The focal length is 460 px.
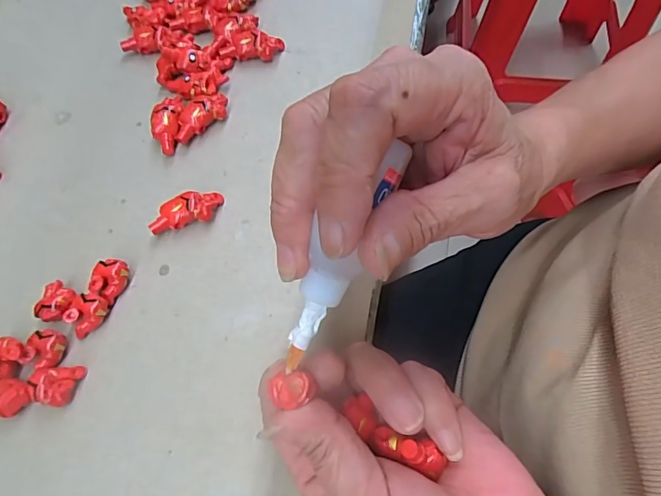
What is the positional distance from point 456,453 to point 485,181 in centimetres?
10.7

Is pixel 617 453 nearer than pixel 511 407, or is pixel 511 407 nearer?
pixel 617 453

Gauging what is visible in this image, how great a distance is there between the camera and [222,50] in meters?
0.31

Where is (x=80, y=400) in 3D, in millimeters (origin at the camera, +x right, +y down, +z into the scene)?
(-124, 76, 228)

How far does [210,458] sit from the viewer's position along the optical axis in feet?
0.71

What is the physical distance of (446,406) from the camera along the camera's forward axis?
184mm

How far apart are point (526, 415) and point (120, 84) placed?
12.80 inches

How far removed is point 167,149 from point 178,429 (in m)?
0.16

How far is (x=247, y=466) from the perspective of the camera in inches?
8.46

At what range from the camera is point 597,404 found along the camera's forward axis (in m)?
0.22

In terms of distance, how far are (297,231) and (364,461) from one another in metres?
0.09

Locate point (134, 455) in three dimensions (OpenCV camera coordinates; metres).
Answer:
(-0.093, 0.099, 0.217)

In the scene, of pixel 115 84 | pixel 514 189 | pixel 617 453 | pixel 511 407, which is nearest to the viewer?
pixel 514 189

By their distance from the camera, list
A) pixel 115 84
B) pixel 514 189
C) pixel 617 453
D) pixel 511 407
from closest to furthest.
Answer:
pixel 514 189
pixel 617 453
pixel 511 407
pixel 115 84

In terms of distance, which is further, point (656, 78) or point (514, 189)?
point (656, 78)

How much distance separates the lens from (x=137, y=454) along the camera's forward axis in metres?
0.22

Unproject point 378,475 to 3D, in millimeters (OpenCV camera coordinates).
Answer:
(18, 84, 170)

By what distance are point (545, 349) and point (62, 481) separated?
25.6cm

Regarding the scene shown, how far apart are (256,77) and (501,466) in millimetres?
264

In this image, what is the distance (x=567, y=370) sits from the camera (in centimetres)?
24.2

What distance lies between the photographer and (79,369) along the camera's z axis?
23.1 centimetres

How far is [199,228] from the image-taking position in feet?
0.87

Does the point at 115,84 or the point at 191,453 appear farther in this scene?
the point at 115,84
